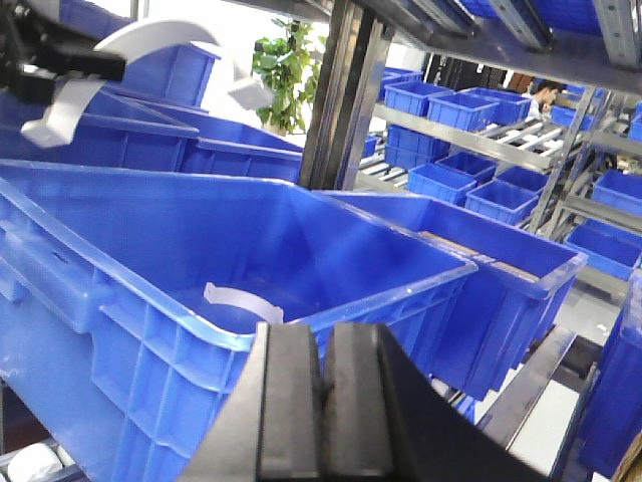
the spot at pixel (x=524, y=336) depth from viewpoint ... 614 millimeters
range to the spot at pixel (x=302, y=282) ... 714 millimeters
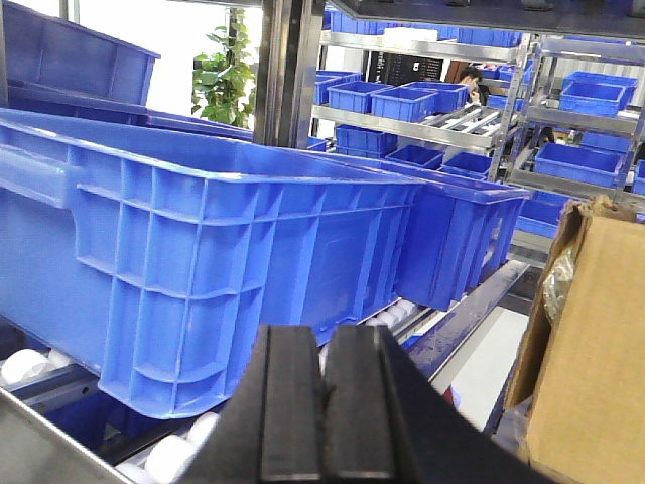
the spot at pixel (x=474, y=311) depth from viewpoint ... 626 millimeters
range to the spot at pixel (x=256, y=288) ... 350 millimeters
